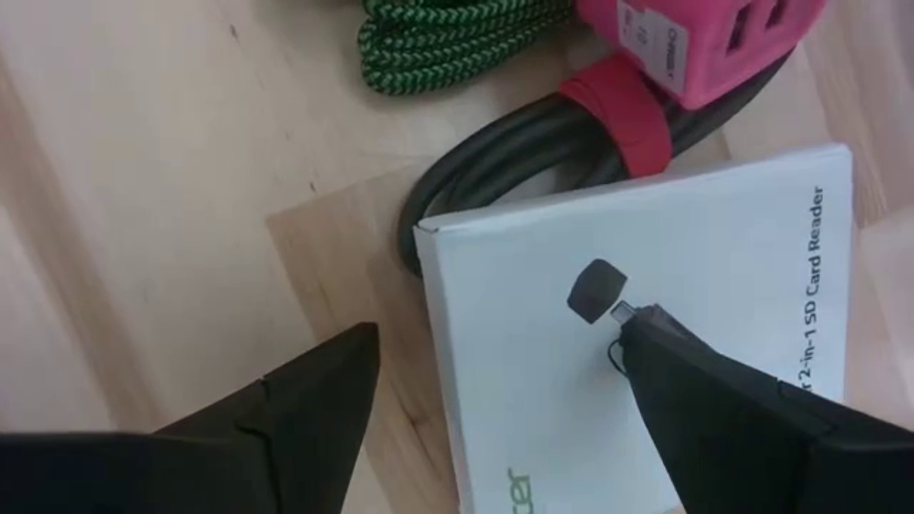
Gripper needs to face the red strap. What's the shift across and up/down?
Right: 21 millimeters / up: 56 millimeters.

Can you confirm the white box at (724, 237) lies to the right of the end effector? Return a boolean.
True

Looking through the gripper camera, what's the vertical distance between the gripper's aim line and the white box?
Up: 27 millimeters.

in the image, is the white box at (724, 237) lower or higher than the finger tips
Higher.

